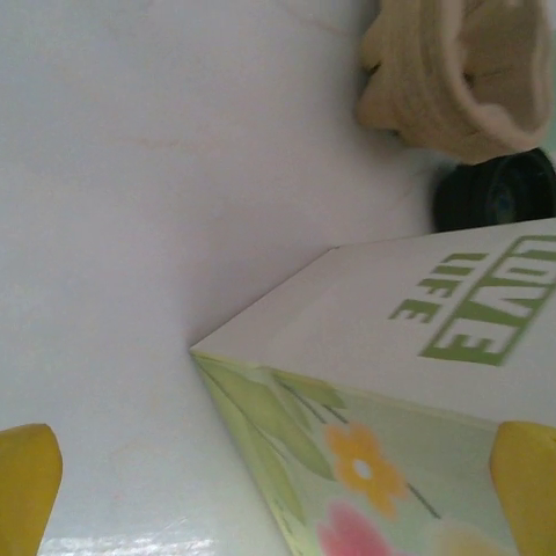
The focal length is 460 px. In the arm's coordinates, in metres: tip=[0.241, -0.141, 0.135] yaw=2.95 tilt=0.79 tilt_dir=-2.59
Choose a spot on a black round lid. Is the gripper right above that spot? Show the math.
Black round lid: pixel (498, 191)
Spot straight below the gripper: (101, 374)
Error right in the image ≈ 0.256 m
Error up in the image ≈ 0.104 m
Image right, in the arm's axes = (cos(yaw), sin(yaw)) = (cos(2.95), sin(2.95)) = (-0.982, 0.190)
Image up, in the arm's axes = (-sin(yaw), cos(yaw)) = (-0.190, -0.982)
Move = error right · image right + error up · image up = 0.256 · (-0.982, 0.190) + 0.104 · (-0.190, -0.982) = (-0.271, -0.053) m
Target = tip + move = (0.241, -0.141) + (-0.271, -0.053) = (-0.030, -0.194) m
Distance to move = √((-0.271)² + (-0.053)²) = 0.276 m
Lined up (within 0.02 m)? 0.276 ≥ 0.02, so no
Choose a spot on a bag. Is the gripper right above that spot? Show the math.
Bag: pixel (452, 383)
Spot straight below the gripper: (101, 374)
Error right in the image ≈ 0.049 m
Error up in the image ≈ 0.008 m
Image right, in the arm's axes = (cos(yaw), sin(yaw)) = (cos(2.95), sin(2.95)) = (-0.982, 0.190)
Image up, in the arm's axes = (-sin(yaw), cos(yaw)) = (-0.190, -0.982)
Move = error right · image right + error up · image up = 0.049 · (-0.982, 0.190) + 0.008 · (-0.190, -0.982) = (-0.050, 0.001) m
Target = tip + move = (0.241, -0.141) + (-0.050, 0.001) = (0.191, -0.140) m
Distance to move = √((-0.050)² + 0.001²) = 0.050 m
Lined up (within 0.02 m)? 0.050 ≥ 0.02, so no
